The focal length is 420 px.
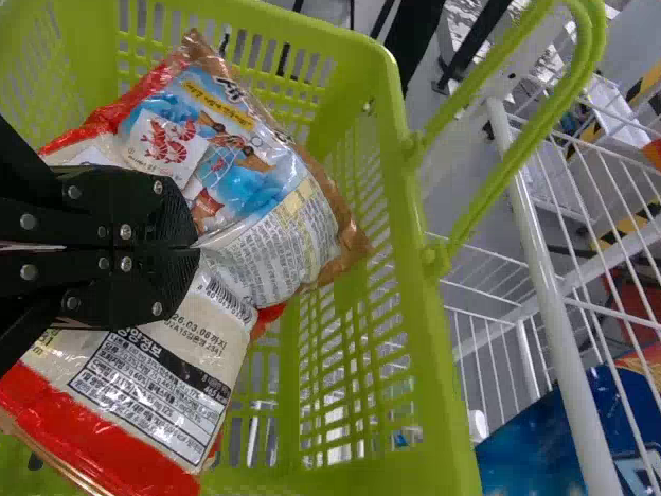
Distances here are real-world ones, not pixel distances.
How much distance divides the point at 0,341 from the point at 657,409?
0.326 m

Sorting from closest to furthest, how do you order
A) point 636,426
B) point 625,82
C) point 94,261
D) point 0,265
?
point 0,265 < point 94,261 < point 636,426 < point 625,82

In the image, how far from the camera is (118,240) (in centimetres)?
13.1

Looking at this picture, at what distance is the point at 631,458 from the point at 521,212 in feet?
0.546

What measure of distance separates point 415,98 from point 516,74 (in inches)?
86.71

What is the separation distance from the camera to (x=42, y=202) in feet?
0.358

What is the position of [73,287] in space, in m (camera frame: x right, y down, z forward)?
(-0.072, 0.011, 0.117)

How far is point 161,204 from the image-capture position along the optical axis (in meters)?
0.153

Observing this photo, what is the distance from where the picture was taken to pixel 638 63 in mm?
1963

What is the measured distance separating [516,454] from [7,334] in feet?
1.128

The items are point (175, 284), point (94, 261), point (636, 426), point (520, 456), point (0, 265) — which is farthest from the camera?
point (520, 456)

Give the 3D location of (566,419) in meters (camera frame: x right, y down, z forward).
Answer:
(0.164, 0.119, 0.285)

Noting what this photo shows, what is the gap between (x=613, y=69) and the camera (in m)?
2.096

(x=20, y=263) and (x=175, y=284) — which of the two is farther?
(x=175, y=284)

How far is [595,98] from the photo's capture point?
6.141ft

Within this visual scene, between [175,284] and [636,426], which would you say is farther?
[636,426]

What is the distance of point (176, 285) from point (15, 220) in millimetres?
67

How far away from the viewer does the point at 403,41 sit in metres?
1.772

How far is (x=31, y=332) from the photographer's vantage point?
0.105 metres

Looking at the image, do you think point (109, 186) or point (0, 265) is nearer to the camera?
point (0, 265)

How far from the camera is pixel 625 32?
6.720 ft

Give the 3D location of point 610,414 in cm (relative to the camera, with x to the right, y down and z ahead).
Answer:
(18.2, 10.9, 26.6)

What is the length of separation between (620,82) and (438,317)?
247.9cm
